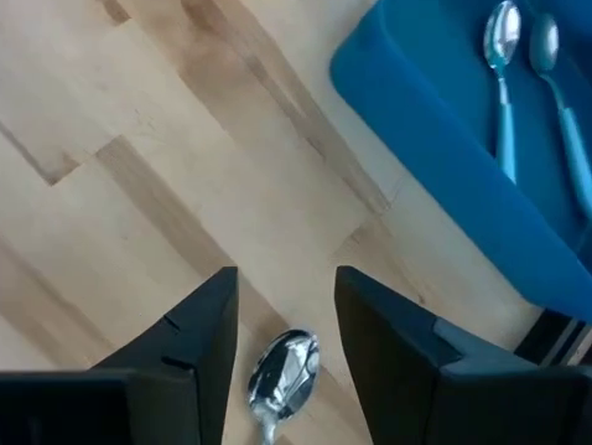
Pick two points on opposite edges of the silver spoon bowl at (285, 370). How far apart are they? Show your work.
Real size ≈ 3.3 cm
Edge pixels: (254, 370), (306, 399)
Size in pixels = sqrt((306 - 254)^2 + (399 - 370)^2) = 60 px
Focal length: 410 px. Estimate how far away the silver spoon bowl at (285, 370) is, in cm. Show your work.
Distance from the camera = focal length * real size / size in pixels = 410 * 3.3 / 60 = 22.6 cm
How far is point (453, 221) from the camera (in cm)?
27.4
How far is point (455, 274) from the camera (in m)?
0.273
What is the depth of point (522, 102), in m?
0.291
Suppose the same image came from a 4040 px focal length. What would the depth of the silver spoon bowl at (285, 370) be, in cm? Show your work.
Distance from the camera = focal length * real size / size in pixels = 4040 * 3.3 / 60 = 222.2 cm
